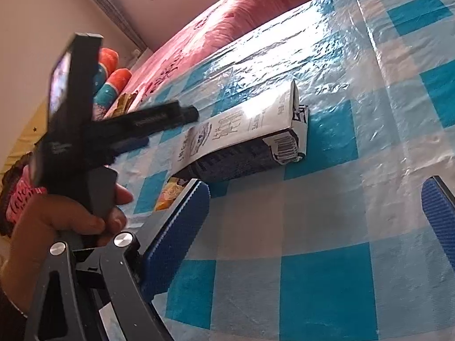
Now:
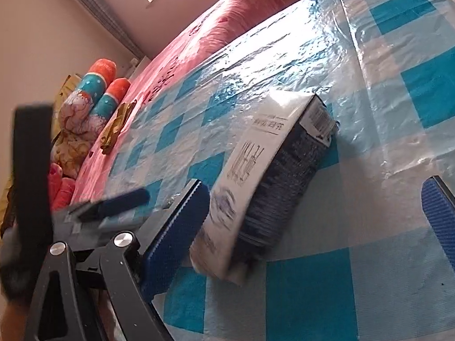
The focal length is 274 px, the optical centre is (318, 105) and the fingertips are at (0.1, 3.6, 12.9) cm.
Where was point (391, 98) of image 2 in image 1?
[410, 98]
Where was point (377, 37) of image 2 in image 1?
[395, 38]
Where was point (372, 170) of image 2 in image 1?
[392, 167]
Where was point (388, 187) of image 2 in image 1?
[409, 183]
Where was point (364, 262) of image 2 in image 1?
[385, 256]
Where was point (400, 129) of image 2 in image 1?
[420, 128]
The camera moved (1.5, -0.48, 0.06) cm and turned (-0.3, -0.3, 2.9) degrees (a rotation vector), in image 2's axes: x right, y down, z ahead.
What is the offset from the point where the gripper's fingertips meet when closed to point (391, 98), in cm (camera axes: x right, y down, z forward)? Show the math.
In image 1: (410, 98)
Lens distortion: too large to triangulate
Depth by eye ≈ 18.3 cm
Right of the camera = (x - centre x) × depth / focal length = (391 - 318) × 18.3 / 274 = 4.9 cm
Down from the camera = (y - centre y) × depth / focal length = (98 - 105) × 18.3 / 274 = -0.5 cm
From the fingertips = (right, down, depth) - fingertips = (4.9, -0.5, 18.3) - (0.1, 3.6, 12.9) = (4.8, -4.1, 5.4) cm
Is that point where the fingertips would close? no
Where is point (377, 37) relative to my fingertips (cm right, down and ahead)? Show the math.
In image 1: (395, 38)
Lens distortion: too large to triangulate
Depth by eye ≈ 23.5 cm
Right of the camera ≈ 5.3 cm
Down from the camera ≈ -6.1 cm
From the fingertips = (right, down, depth) - fingertips = (5.3, -6.1, 23.5) - (0.1, 3.6, 12.9) = (5.2, -9.7, 10.6) cm
Is that point where the fingertips would close? no
